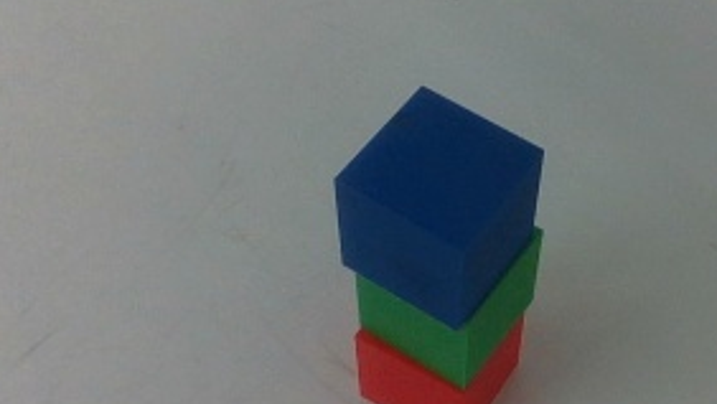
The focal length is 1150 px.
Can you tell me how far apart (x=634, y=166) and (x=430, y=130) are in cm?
21.6

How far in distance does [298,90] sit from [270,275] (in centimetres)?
11.4

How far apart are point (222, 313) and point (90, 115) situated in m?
0.137

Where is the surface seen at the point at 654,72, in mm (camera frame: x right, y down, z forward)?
(157, -69, 600)

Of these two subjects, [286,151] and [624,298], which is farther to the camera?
[286,151]

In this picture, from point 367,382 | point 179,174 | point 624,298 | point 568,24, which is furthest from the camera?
point 568,24

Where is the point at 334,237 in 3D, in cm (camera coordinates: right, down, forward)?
(-1.1, 1.7, 53.9)

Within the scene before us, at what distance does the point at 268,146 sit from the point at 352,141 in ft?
0.135

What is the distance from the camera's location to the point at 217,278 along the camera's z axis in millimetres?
527

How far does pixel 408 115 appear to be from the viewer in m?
0.380

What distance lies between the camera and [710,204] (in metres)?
0.545

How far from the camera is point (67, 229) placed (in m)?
0.545

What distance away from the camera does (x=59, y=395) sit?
0.493m

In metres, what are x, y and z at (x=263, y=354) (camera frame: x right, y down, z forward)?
(-0.041, 0.066, 0.501)

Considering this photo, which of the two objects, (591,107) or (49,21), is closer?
(591,107)

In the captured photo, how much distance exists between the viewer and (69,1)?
638 millimetres

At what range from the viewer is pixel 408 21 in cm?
62.5

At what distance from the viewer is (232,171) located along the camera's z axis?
56.4 cm

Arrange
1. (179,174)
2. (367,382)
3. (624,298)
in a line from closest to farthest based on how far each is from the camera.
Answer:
(367,382)
(624,298)
(179,174)

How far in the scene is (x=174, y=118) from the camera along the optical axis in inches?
23.05

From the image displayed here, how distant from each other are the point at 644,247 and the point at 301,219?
162 mm

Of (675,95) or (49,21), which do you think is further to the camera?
(49,21)

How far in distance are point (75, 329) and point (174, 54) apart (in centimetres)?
16.7
